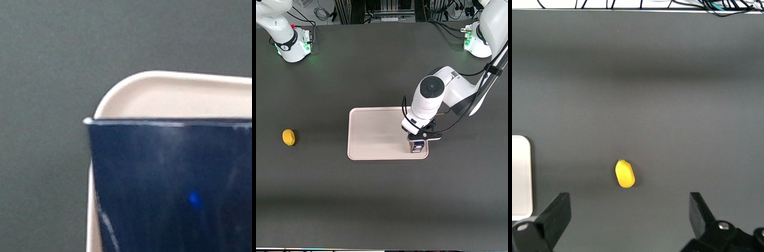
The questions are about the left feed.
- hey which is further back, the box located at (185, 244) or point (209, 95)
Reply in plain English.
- It's point (209, 95).
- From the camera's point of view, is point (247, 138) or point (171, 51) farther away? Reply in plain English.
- Point (171, 51), by depth.
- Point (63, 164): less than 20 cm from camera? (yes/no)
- No
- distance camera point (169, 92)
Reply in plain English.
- The camera is 25.9 cm from point (169, 92).
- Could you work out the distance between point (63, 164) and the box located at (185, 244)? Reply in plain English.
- 17.3 cm
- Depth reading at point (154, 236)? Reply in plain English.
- About 10.8 cm from the camera.
